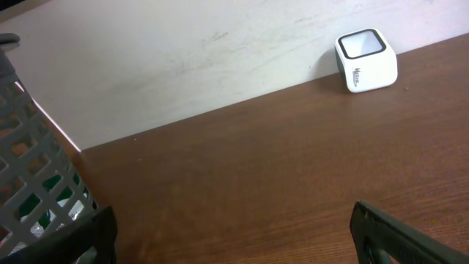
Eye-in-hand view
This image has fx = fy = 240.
Operator: The grey slotted plastic basket at x=46, y=198 sideways from the fingers: how far?
Robot: 18.9 cm left
Operator: Give me the range from the camera to the grey slotted plastic basket at x=46, y=198.
Robot: approximately 23.6 cm
